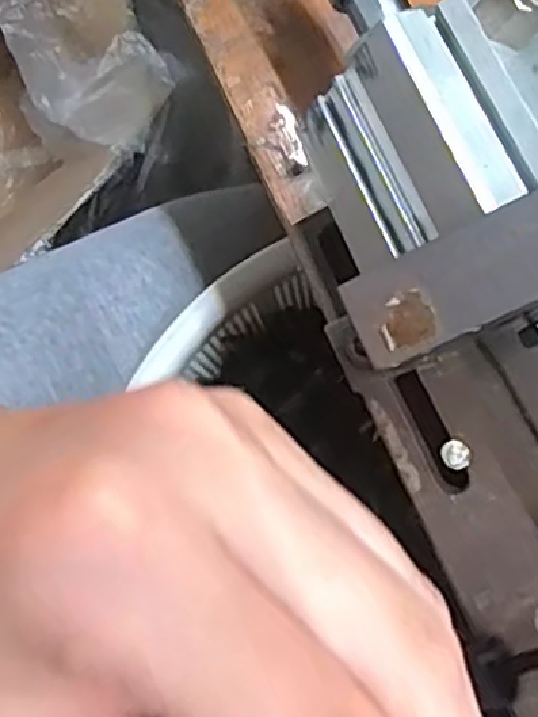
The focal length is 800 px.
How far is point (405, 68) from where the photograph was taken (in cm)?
16.8

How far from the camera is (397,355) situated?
164 millimetres

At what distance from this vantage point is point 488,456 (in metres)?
0.227

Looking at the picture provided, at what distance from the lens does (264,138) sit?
265mm

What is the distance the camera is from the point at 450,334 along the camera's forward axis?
0.161 metres

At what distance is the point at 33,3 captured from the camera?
1.972 ft

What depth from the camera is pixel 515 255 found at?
0.157 metres

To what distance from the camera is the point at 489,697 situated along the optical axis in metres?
0.217

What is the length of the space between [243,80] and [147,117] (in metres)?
0.304

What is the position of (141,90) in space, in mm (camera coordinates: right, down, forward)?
(-94, -199, 563)

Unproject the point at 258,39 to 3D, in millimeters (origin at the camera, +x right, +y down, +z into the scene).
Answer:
(-4, -115, 271)

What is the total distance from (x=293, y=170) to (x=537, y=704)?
164 millimetres

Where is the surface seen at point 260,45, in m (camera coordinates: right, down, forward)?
(-0.003, -0.112, 0.270)

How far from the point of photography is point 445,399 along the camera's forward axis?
23.0 centimetres
